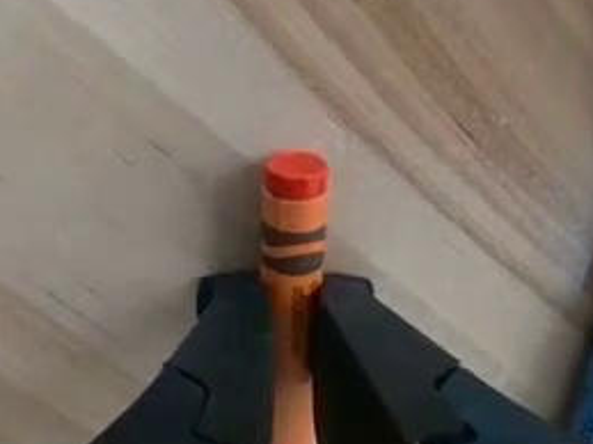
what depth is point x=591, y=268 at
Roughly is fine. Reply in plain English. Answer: Point x=591, y=268 lies at roughly 4 in from the camera.
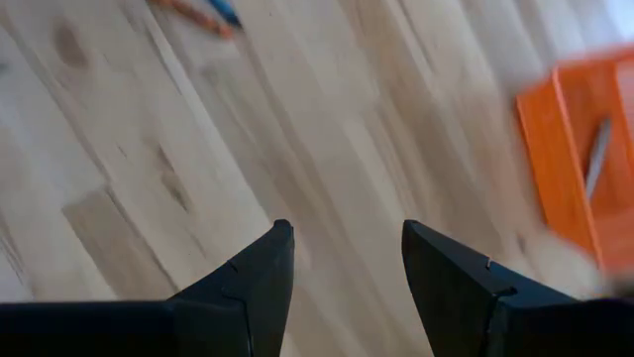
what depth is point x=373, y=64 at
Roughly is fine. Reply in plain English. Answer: Point x=373, y=64 lies at roughly 10 in from the camera.
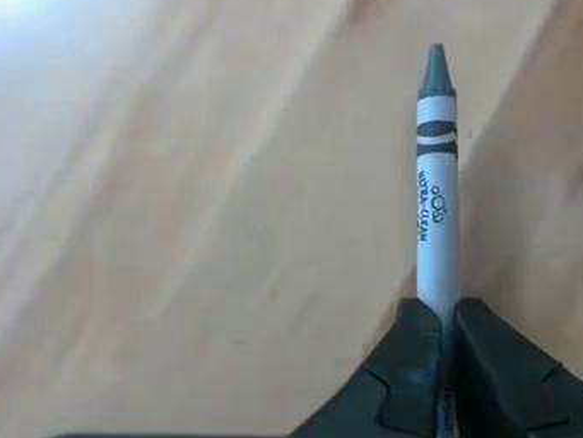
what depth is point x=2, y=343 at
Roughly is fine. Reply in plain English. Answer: Point x=2, y=343 lies at roughly 5 in from the camera.
